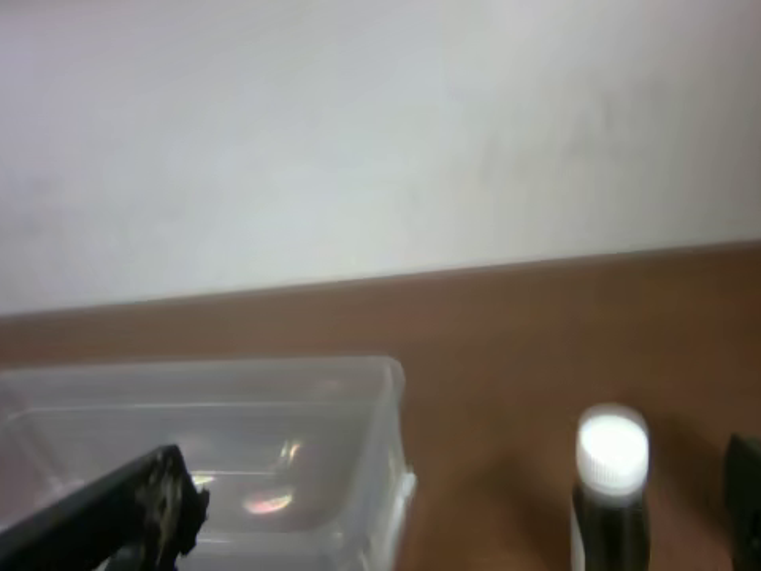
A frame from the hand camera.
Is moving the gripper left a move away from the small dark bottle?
Yep.
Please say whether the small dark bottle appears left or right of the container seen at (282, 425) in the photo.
right
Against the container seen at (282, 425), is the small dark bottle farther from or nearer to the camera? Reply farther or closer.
closer
